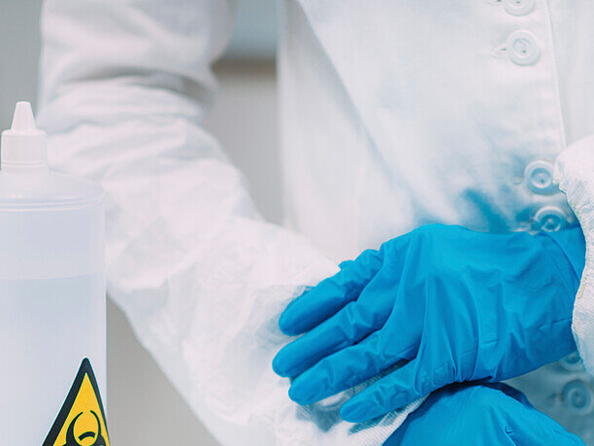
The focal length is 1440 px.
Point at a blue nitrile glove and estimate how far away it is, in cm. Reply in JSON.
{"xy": [433, 317], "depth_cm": 79.0}
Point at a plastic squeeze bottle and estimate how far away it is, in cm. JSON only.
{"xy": [24, 367], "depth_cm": 70.7}
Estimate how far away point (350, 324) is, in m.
0.81
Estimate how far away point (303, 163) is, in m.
0.97
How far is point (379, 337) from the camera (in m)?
0.80
